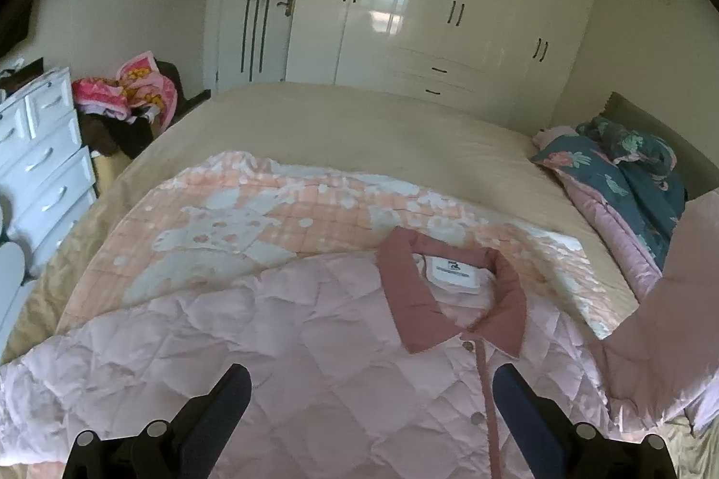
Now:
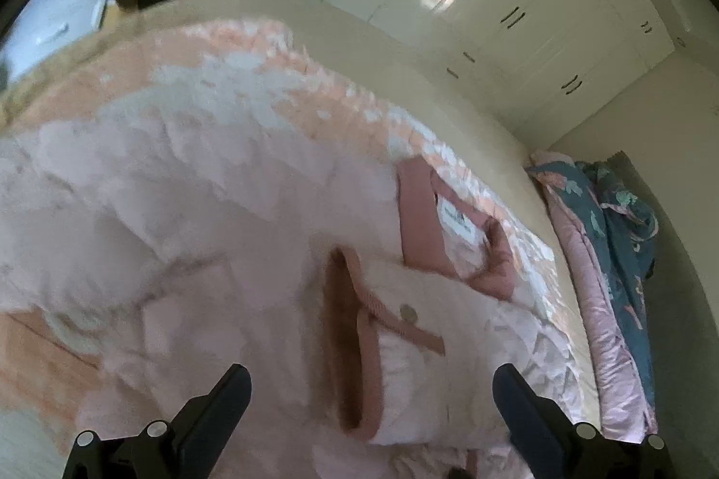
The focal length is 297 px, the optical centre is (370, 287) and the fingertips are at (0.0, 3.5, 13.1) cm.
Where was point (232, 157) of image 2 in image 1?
[234, 309]
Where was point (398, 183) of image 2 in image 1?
[379, 270]
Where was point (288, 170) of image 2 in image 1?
[279, 304]
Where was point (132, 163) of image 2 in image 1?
[165, 343]
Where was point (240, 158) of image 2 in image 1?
[240, 308]
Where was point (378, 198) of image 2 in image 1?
[365, 292]
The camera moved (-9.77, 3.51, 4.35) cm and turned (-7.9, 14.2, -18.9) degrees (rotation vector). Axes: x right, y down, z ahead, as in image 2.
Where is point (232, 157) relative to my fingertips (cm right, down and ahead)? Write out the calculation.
In image 1: (234, 309)
Lens distortion: large, but it has little effect on this depth
Without the rotation = (234, 309) rotated by (7.9, -14.2, 18.9) degrees = (138, 202)
Parallax in x = 138 − 232 = -94 px
Pixels from centre = 138 − 370 = -232 px
Depth = (focal length × move right − pixels from centre × move ahead) ÷ parallax = (297 × (-9.77) − (-232) × 4.35) ÷ (-94) = (-2901.69 − (-1009.2)) ÷ (-94) = -1892.49 ÷ (-94) = 20.1 cm
Right of the camera ≈ -10.9 cm
Down from the camera ≈ -10.4 cm
From the fingertips = (right, down, depth) − fingertips = (-10.9, -10.4, 20.1) − (0.0, 3.5, 13.1) = (-10.9, -13.9, 7.0) cm
Is that point where the fingertips would close? no
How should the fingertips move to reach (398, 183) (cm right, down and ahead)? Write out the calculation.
In image 1: (379, 270)
Lens distortion: small
Without the rotation = (379, 270) rotated by (7.9, -14.2, 18.9) degrees = (317, 220)
Parallax in x = 317 − 398 = -81 px
Pixels from centre = 317 − 370 = -53 px
Depth = (focal length × move right − pixels from centre × move ahead) ÷ parallax = (297 × (-9.77) − (-53) × 4.35) ÷ (-81) = (-2901.69 − (-230.55)) ÷ (-81) = -2671.14 ÷ (-81) = 33.0 cm
Right of the camera ≈ 3.3 cm
Down from the camera ≈ -12.1 cm
From the fingertips = (right, down, depth) − fingertips = (3.3, -12.1, 33.0) − (0.0, 3.5, 13.1) = (3.3, -15.6, 19.9) cm
Is that point where the fingertips would close? no
